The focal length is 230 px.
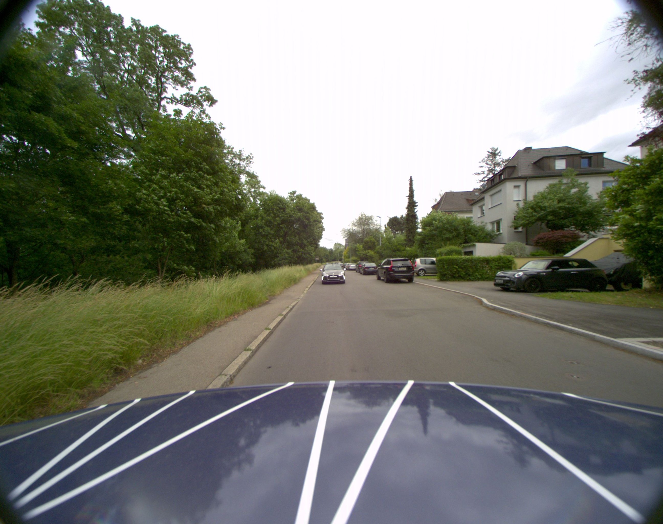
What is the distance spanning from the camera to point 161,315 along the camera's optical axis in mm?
4275

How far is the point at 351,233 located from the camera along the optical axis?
55.3 metres

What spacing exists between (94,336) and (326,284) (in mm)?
14858

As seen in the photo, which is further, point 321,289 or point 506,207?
point 506,207

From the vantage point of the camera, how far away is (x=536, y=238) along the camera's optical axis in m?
18.1

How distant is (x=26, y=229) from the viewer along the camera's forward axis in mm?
7520

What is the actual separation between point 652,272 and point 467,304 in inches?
223

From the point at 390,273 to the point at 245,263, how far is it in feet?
67.1

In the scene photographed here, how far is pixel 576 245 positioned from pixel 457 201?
22.4 m

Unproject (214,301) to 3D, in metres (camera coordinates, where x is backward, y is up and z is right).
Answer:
(-6.50, -1.03, -3.30)

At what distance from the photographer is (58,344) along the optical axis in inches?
110

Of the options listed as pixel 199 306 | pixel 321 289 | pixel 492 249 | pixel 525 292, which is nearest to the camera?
pixel 199 306

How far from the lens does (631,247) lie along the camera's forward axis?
22.9 feet

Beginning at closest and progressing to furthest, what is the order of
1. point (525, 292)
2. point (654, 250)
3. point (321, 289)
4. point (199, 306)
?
point (199, 306), point (654, 250), point (525, 292), point (321, 289)

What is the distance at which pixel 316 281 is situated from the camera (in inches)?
785

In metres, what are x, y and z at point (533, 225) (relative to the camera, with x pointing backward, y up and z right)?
(-19.32, 3.28, 16.63)

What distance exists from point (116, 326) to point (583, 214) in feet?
87.1

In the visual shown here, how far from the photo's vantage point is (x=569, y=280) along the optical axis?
9280mm

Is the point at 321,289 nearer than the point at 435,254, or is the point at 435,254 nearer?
the point at 321,289

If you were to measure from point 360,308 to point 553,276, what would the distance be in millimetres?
8106

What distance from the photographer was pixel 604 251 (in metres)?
14.5

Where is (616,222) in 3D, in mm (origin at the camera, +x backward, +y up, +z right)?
(-7334, 1317, 8932)

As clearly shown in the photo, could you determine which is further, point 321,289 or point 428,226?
point 428,226
